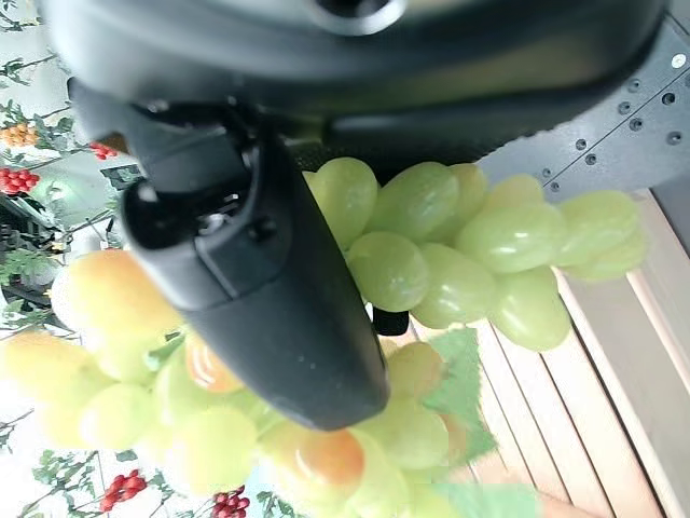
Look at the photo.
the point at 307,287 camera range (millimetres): 65
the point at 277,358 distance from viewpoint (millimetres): 68
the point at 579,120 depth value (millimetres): 313
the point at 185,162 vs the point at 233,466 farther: point at 233,466
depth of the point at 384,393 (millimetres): 93
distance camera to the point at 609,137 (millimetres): 292
